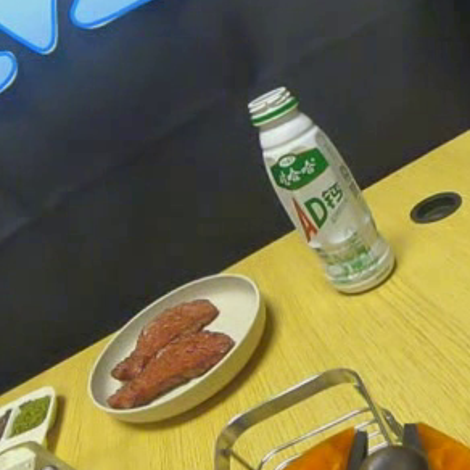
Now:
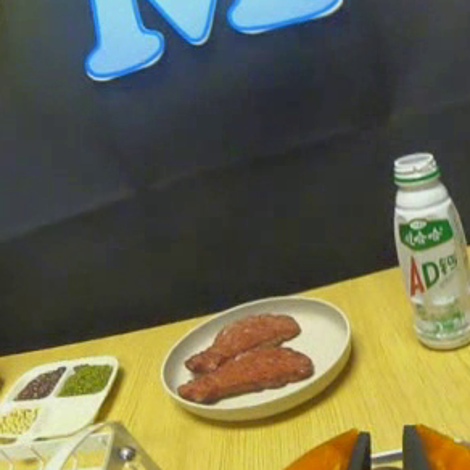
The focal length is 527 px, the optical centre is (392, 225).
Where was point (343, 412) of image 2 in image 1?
[269, 383]
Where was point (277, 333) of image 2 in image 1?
[194, 320]
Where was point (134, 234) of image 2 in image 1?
[41, 256]
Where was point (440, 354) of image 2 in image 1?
[358, 298]
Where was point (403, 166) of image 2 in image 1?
[257, 105]
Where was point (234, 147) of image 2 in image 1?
[109, 143]
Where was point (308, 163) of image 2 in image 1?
[187, 141]
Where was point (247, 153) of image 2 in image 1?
[124, 146]
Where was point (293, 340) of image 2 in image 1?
[212, 322]
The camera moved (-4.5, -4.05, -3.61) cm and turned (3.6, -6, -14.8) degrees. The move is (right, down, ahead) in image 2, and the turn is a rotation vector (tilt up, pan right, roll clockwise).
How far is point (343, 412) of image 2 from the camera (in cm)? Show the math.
Same point in image 1: (269, 383)
Lens distortion: too large to triangulate
Depth ≈ 40.1 cm
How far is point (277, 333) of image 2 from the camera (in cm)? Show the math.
Same point in image 1: (194, 320)
Lens distortion: too large to triangulate
Depth ≈ 52.8 cm
